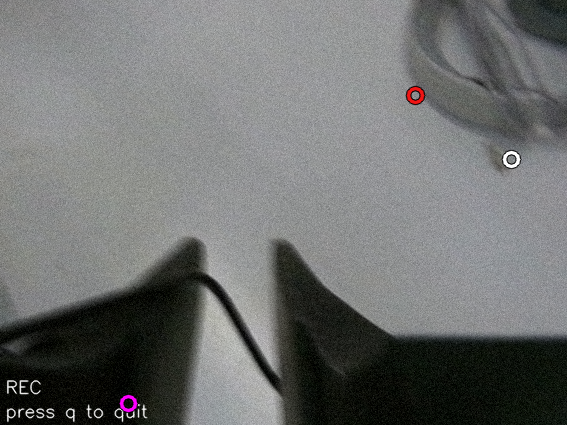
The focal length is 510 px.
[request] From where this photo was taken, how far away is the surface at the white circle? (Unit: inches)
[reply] It's about 17.0 inches away.
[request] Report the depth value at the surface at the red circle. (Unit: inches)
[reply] Somewhere near 18.6 inches.
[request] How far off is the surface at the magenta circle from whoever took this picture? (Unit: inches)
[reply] The camera is 2.7 inches from the surface at the magenta circle.
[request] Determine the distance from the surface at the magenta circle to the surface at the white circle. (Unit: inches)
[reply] About 16.7 inches, straight-line.
